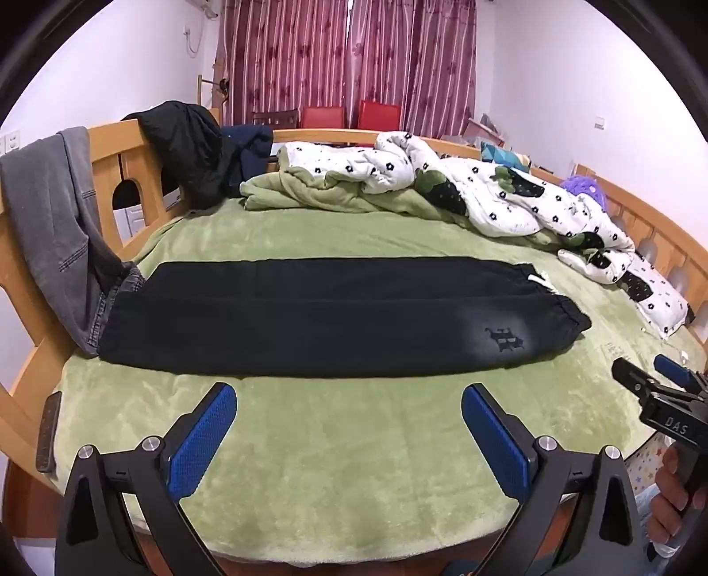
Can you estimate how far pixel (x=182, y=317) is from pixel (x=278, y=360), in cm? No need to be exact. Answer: 19 cm
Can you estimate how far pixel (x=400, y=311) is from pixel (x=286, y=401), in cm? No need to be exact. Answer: 23 cm
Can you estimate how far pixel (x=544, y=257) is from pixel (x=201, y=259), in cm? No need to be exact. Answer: 105 cm
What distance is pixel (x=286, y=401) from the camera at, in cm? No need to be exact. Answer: 32 cm
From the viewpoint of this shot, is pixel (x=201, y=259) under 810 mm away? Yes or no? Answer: Yes
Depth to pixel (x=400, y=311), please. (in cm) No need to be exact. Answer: 43 cm
